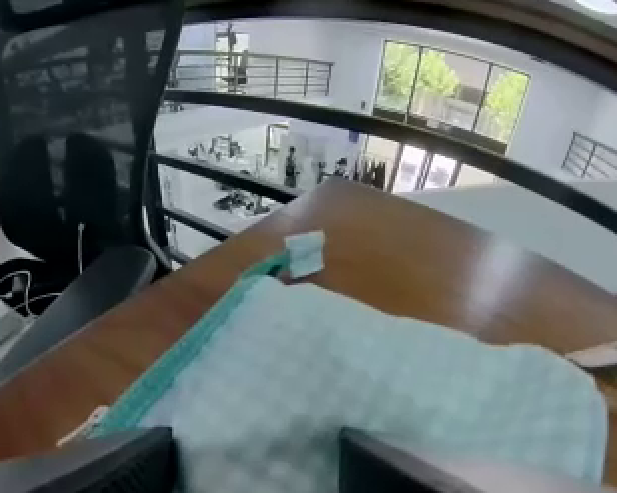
Operator: depth from camera for the spot at 118,272
Measure in mm. A rough figure will do. Leave out the unit.
Robot: 324
Operator: At what distance from the camera does the spot at 48,218 appear (mm)? A rough figure will do. Leave out the unit.
Robot: 527
Operator: Find the real distance, not the image one, between the spot at 118,272 and the spot at 430,258. Measure in mm. A rough figure will do. Leave out the unit.
Robot: 349
